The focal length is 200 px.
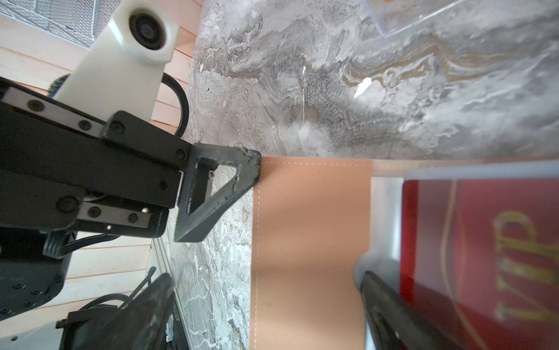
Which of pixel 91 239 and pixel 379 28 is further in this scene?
pixel 91 239

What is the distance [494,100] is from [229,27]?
0.34 m

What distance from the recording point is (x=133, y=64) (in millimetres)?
131

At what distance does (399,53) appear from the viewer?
11.2 centimetres

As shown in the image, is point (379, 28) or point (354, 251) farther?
point (379, 28)

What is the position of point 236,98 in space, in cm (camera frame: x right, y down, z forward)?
(-4.1, -9.4, 26.8)

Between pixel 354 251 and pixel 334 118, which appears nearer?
pixel 354 251

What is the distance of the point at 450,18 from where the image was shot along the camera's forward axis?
0.314 ft

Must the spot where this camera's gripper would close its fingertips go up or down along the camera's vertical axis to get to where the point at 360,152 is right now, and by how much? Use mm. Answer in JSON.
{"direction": "up", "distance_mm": 62}

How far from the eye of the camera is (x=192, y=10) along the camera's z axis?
1.720 ft

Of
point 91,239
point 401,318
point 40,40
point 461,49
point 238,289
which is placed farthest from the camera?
point 40,40

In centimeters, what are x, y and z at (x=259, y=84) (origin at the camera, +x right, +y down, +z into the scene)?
(-0.8, -9.4, 22.7)

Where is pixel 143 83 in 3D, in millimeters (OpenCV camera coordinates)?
(-86, -58, 137)

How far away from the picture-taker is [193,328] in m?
0.28

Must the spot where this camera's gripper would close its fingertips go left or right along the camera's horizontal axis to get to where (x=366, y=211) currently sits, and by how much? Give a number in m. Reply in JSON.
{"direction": "right", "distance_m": 0.048}

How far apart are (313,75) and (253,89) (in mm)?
93

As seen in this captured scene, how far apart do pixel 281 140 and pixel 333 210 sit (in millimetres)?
104

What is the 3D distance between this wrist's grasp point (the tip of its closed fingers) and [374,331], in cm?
5.3

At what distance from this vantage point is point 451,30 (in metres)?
0.10

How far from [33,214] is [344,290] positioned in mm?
143

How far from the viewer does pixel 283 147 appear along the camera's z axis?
0.591ft

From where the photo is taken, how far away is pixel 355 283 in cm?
8.9

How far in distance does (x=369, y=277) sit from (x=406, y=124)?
0.248 ft

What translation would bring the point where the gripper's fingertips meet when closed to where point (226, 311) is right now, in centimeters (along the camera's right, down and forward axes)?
(-4.3, 9.8, 12.6)

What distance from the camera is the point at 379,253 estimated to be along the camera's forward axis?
0.291ft

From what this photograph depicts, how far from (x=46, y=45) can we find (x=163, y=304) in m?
0.59

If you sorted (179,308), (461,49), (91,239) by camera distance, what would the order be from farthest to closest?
1. (179,308)
2. (91,239)
3. (461,49)
